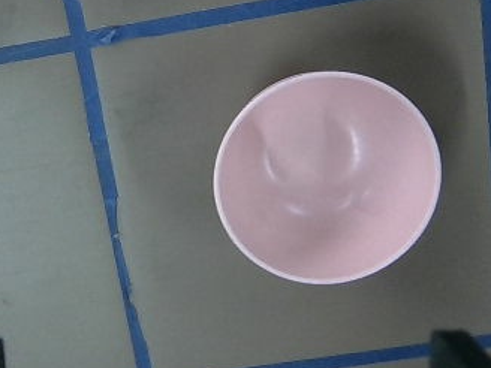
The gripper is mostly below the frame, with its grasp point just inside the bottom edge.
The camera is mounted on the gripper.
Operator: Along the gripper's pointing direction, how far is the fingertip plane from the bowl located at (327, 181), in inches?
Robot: 10.0
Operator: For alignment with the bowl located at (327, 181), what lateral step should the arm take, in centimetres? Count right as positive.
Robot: 8.4
